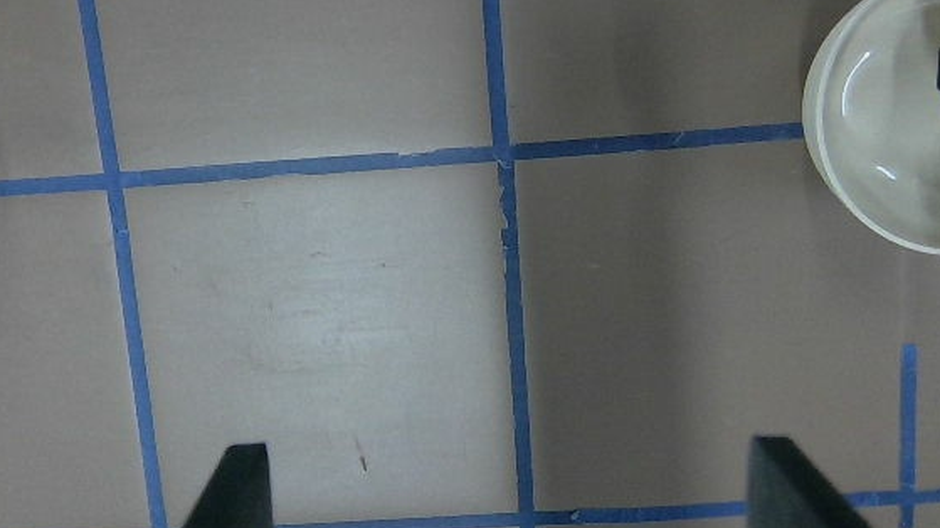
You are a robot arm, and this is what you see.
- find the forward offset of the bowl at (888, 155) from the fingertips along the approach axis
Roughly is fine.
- Around 31 cm
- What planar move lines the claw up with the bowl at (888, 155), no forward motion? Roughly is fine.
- 25 cm to the right, 4 cm up
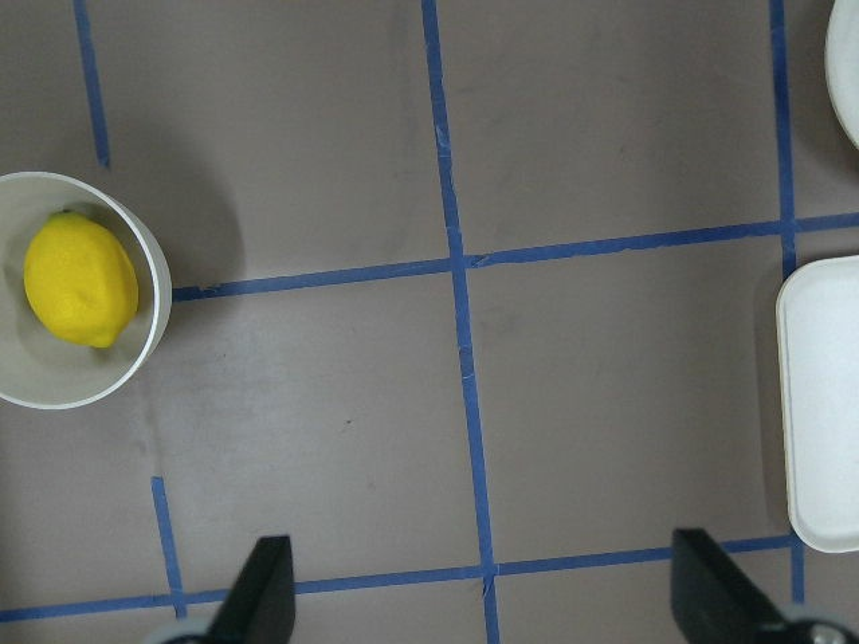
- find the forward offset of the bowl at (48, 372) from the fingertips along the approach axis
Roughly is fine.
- Around 27 cm
